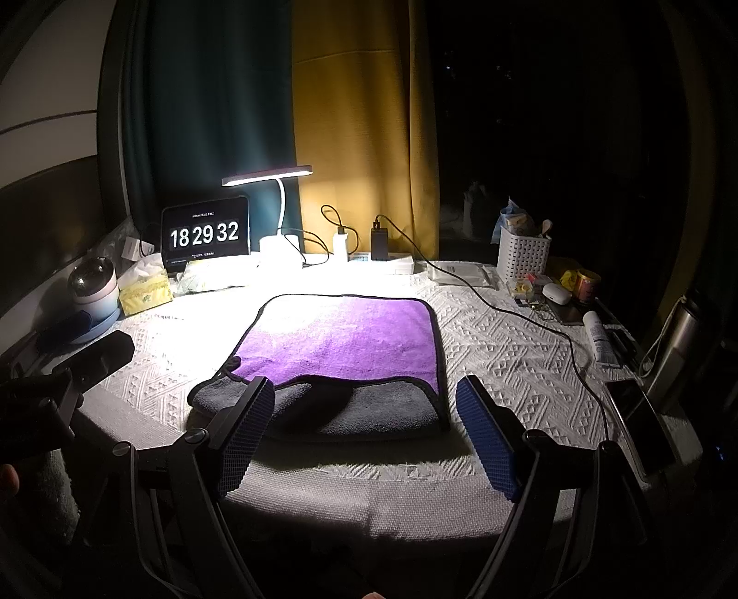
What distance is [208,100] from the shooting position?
20.26 inches

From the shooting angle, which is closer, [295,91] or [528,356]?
[528,356]

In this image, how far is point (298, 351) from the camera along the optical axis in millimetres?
389

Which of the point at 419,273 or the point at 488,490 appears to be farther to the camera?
the point at 419,273

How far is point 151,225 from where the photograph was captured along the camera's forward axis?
628 millimetres

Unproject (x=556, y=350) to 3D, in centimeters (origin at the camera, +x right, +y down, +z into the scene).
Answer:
(29.8, 7.8, 36.8)

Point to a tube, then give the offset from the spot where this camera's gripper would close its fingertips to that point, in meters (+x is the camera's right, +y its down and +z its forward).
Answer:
(600, 340), offset (0.381, 0.029, 0.215)

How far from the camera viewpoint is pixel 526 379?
32.5cm

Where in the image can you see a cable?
[531, 317]

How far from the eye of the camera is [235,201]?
2.063 ft

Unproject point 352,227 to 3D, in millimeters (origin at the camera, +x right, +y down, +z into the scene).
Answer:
(-33, -173, 659)

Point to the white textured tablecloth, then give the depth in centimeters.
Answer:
(508,360), 36.0 centimeters

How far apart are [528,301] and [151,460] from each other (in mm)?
578

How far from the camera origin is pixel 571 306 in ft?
1.506

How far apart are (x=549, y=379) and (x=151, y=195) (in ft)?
3.273

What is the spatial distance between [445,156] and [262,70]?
0.479 meters

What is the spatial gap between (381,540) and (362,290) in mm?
443

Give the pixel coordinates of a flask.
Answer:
(678, 340)

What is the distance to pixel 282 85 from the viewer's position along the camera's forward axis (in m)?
0.496

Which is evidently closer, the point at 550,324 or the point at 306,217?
the point at 550,324

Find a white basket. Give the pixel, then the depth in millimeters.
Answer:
[524,253], 528 millimeters

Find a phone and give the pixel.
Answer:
(641,410)

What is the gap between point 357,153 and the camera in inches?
21.73
